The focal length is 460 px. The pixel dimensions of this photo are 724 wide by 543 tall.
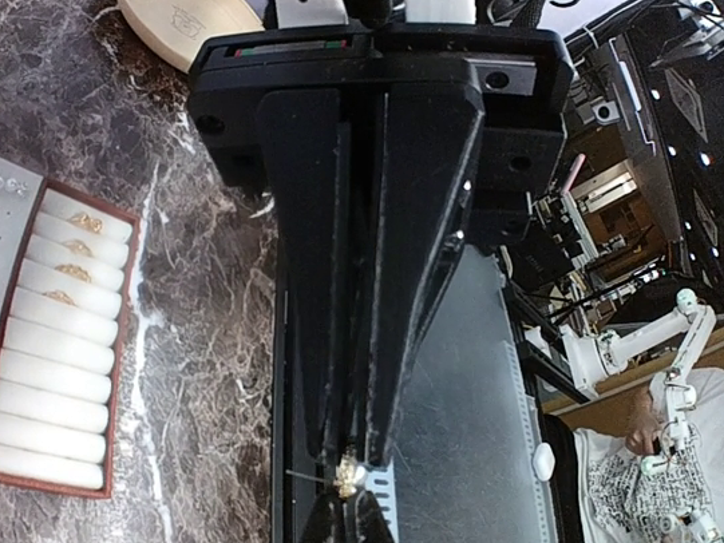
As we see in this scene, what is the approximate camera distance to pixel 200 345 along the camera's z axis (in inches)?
10.57

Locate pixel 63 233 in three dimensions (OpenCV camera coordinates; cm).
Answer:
(-15.1, -1.9, 19.8)

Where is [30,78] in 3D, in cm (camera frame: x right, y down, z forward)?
(-22.0, -13.0, 23.1)

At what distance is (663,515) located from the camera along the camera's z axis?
68.1cm

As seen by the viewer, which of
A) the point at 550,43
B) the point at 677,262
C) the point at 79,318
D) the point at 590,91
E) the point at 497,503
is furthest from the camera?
the point at 677,262

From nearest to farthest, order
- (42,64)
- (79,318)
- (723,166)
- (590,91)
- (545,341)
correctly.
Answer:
(79,318)
(42,64)
(590,91)
(545,341)
(723,166)

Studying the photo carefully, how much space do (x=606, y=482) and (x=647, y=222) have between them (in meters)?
4.901

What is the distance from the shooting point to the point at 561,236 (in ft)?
12.447

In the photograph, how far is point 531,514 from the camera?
528 mm

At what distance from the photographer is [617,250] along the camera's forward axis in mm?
4807

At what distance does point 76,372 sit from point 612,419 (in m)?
1.154

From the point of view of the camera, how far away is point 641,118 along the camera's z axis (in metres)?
0.594

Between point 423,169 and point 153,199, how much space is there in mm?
249

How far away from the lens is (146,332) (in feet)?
0.793

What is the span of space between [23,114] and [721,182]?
5332 millimetres

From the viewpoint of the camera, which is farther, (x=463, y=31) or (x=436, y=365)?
(x=436, y=365)

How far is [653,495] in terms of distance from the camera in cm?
72.0

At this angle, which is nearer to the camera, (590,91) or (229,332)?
(229,332)

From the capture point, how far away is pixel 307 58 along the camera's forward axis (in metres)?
0.103

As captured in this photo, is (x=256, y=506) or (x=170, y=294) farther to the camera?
(x=170, y=294)

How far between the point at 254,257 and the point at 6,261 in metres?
0.193

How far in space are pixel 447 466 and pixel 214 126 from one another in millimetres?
404

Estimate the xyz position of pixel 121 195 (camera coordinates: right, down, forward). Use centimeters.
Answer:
(-15.4, -4.9, 26.4)
